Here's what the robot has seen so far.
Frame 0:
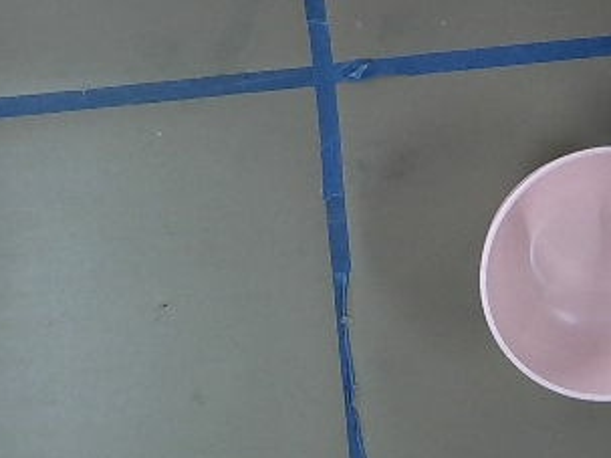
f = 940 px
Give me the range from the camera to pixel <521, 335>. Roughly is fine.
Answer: Approx. 45 centimetres
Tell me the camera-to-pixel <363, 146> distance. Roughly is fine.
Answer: Approx. 47 centimetres
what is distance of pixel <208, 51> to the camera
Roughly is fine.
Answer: Approx. 46 centimetres
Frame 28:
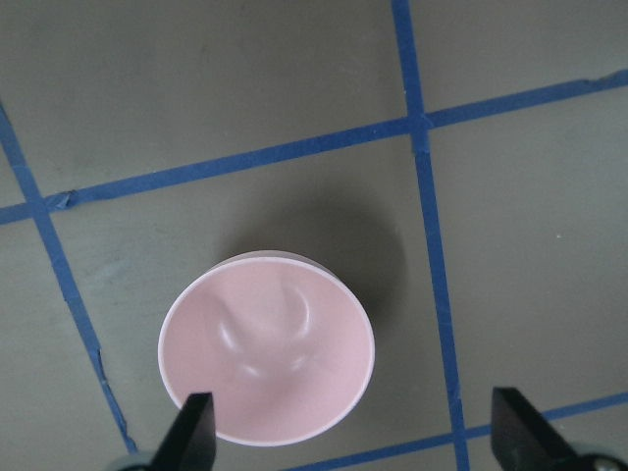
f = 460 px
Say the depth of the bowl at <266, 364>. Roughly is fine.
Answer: Approx. 31 centimetres
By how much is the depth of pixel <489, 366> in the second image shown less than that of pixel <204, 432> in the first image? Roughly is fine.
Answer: 17 centimetres
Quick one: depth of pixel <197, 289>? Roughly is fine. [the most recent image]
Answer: Approx. 26 centimetres
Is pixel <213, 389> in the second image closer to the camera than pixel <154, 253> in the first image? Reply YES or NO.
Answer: YES
